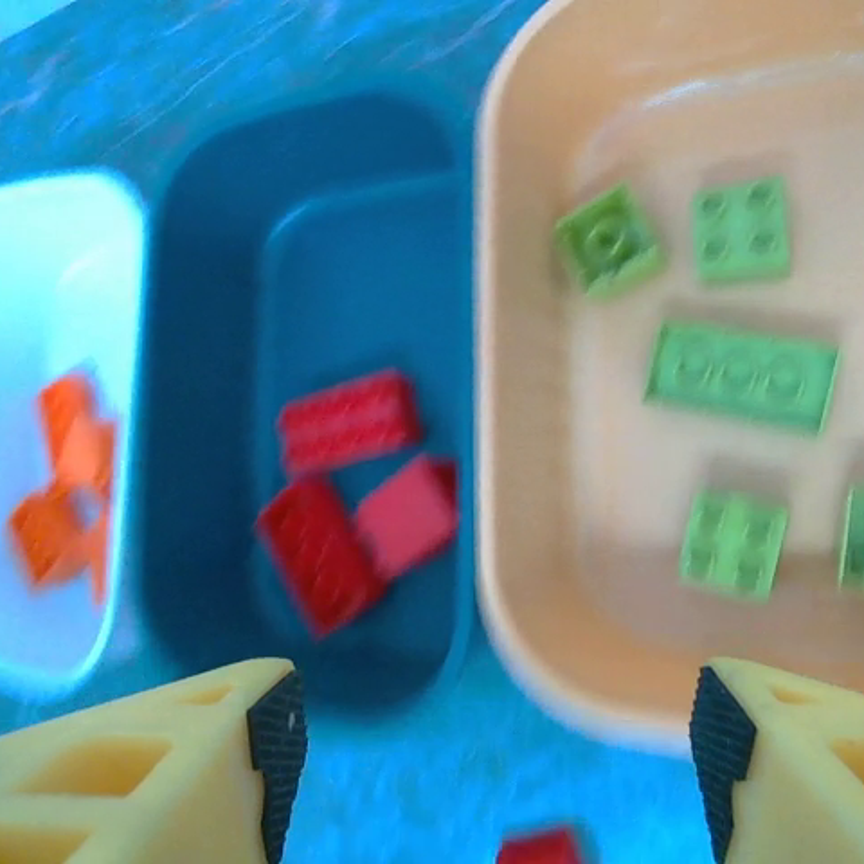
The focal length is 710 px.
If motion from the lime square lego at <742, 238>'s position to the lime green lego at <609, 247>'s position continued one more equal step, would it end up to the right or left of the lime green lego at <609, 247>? Left
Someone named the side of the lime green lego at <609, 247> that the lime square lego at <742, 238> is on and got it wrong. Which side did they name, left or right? Left
